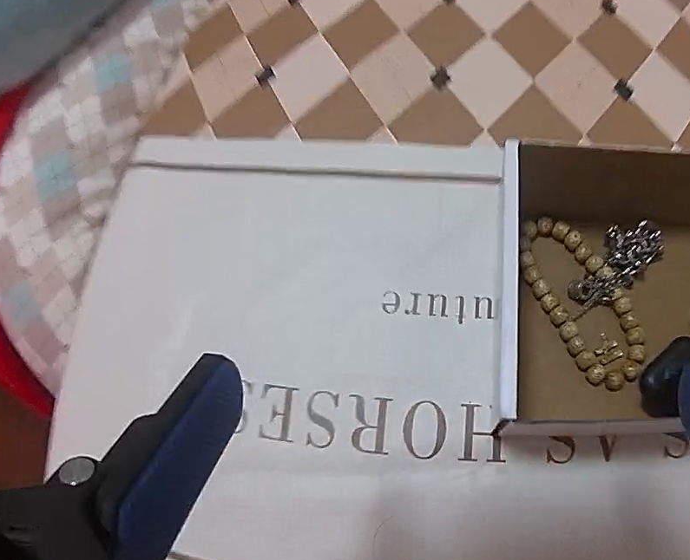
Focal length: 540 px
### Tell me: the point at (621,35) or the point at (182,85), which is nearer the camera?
the point at (621,35)

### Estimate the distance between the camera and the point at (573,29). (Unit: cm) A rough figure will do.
about 31 cm

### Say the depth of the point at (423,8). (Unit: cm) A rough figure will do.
about 34 cm

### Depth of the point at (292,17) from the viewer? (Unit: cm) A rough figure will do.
about 36 cm

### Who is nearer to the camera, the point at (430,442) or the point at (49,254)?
the point at (430,442)

